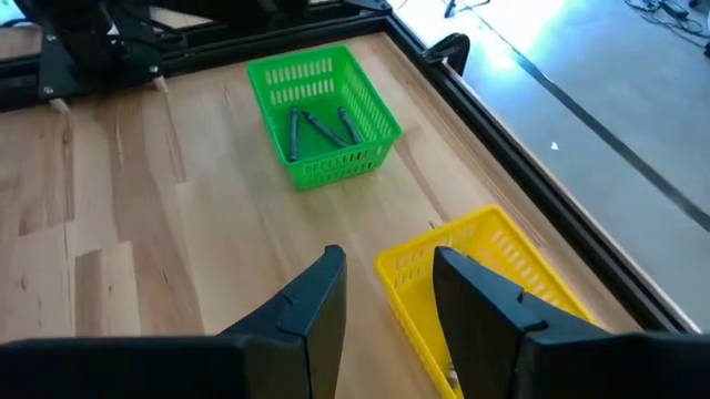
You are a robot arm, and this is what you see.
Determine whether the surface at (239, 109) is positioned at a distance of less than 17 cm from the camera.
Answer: No
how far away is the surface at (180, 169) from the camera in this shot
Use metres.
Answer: 0.362 m
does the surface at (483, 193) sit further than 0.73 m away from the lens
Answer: No
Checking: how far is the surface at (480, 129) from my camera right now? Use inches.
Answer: 15.8 in
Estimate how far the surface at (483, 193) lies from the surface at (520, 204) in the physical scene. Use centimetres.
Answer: 3.8 cm
